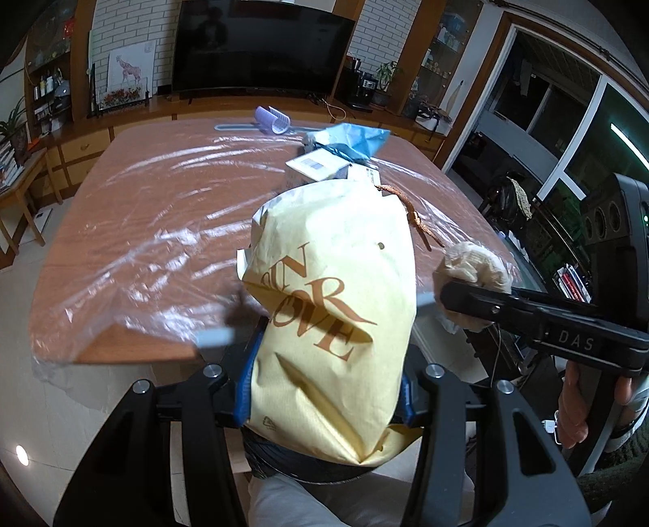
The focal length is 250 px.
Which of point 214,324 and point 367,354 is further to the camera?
point 214,324

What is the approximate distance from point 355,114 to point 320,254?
2.096 m

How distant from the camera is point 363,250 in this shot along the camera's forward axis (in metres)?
0.089

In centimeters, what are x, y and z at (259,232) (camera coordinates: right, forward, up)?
(-2.8, 10.9, 1.5)

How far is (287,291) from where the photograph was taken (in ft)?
0.276

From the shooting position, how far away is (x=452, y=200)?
42.1 cm

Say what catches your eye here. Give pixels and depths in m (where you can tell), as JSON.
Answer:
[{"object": "wooden table", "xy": [162, 211], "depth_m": 0.227}, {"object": "TV", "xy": [260, 45]}, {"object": "yellow paper bag", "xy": [333, 316], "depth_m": 0.078}, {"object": "lilac comb-like holder", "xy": [274, 120], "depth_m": 0.373}]

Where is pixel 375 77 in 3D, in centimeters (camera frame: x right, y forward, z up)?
(47.3, 171.3, 167.0)

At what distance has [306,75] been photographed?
1480 millimetres

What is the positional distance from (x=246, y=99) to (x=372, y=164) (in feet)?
5.203

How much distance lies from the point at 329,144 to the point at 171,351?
1.012ft

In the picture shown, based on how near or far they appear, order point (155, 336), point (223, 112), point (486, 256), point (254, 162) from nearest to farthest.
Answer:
point (486, 256) < point (155, 336) < point (254, 162) < point (223, 112)

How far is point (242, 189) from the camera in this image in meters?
0.280

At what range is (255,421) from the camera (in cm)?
7.0

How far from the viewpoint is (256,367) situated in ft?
0.259

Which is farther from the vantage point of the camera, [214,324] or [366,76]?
[366,76]

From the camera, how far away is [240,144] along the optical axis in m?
0.351

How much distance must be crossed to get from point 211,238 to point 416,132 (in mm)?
2535
